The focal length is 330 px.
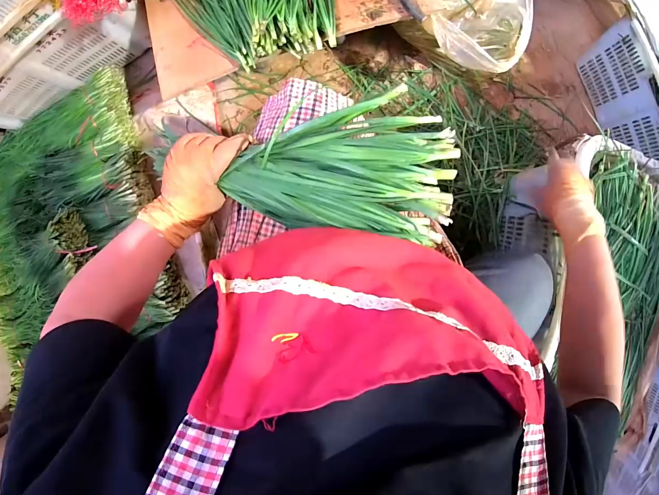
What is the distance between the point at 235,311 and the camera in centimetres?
18.1

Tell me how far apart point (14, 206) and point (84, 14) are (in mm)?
713

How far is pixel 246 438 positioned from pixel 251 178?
0.801 ft

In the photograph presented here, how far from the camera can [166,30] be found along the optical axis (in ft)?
1.58

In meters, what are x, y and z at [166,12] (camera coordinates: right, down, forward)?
(-0.301, -0.466, 0.479)

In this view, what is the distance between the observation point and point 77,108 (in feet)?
2.15

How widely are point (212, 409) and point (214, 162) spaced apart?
9.63 inches

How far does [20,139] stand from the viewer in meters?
0.66

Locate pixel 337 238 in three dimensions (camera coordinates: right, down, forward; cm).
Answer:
(0.5, -0.6, 23.4)

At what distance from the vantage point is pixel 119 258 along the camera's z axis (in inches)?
11.23

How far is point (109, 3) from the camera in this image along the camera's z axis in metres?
0.37

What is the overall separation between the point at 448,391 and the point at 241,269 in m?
0.15

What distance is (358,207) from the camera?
0.29 metres

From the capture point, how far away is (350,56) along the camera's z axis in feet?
2.37

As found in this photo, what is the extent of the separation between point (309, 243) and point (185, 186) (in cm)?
16.2

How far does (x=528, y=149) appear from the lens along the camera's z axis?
2.351 ft

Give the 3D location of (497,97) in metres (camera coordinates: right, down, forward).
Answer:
(0.460, -0.364, 0.728)

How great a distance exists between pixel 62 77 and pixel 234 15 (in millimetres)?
569
